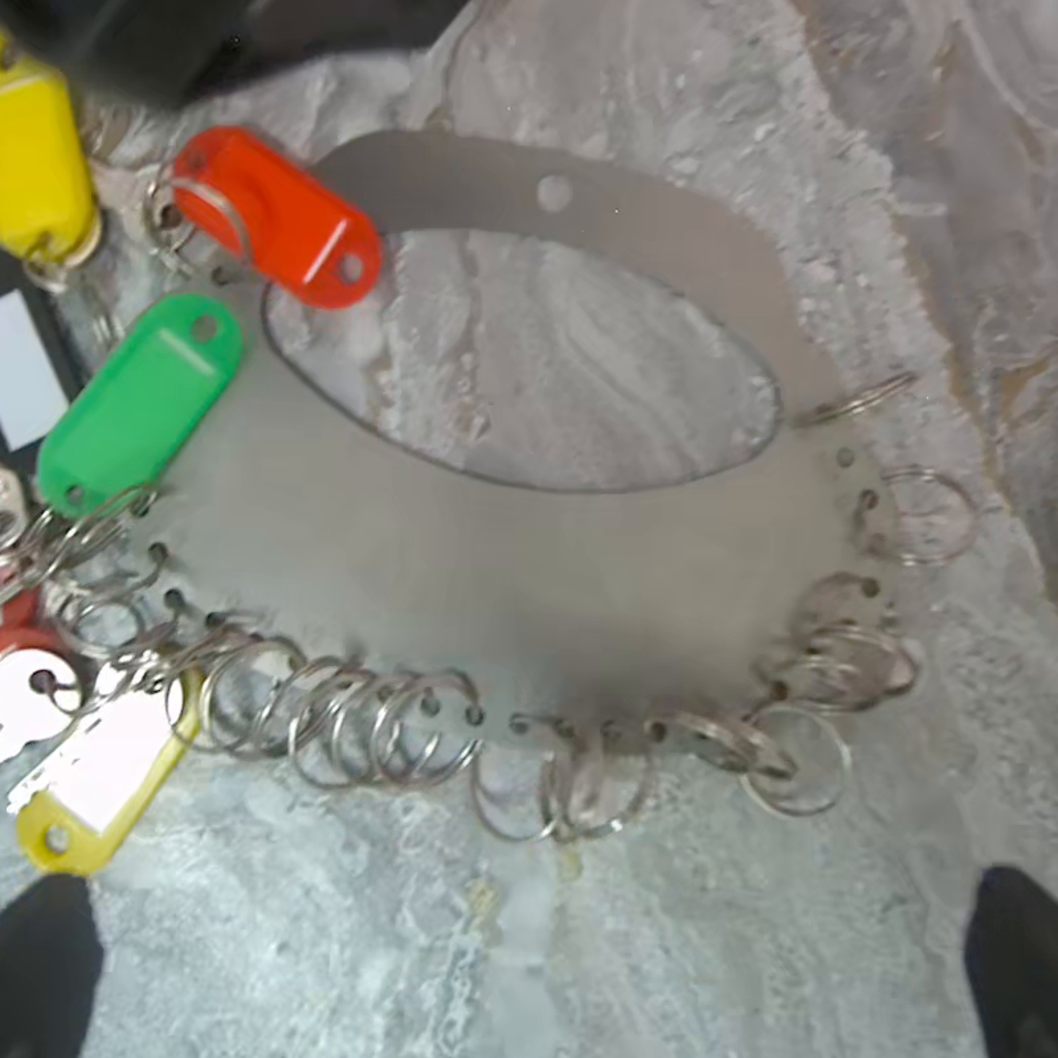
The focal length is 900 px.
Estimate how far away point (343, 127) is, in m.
0.200
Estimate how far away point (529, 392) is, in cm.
19.7
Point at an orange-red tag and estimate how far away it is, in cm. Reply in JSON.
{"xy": [298, 229], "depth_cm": 19.2}
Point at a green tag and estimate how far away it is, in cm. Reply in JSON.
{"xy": [113, 445], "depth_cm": 17.9}
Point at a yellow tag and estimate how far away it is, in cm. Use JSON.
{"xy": [43, 208], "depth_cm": 18.9}
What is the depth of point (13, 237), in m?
0.190
